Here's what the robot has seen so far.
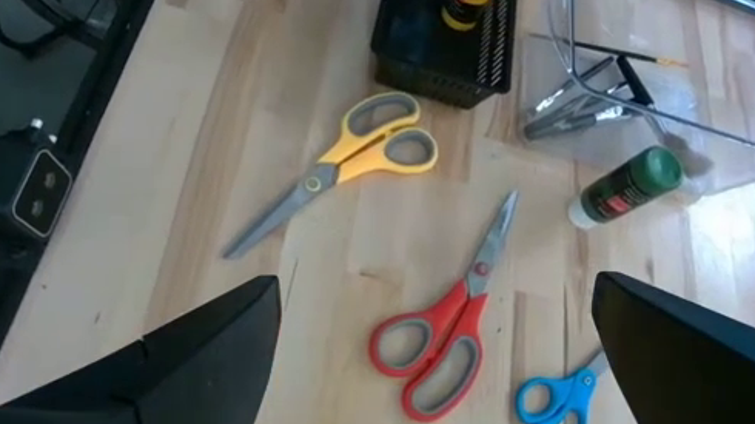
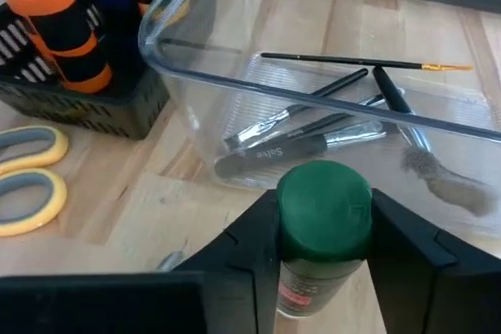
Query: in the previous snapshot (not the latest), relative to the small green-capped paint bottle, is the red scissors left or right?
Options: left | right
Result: left
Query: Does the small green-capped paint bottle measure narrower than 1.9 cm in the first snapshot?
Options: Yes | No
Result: No
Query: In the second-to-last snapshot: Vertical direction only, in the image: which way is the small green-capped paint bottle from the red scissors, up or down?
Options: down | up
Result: up
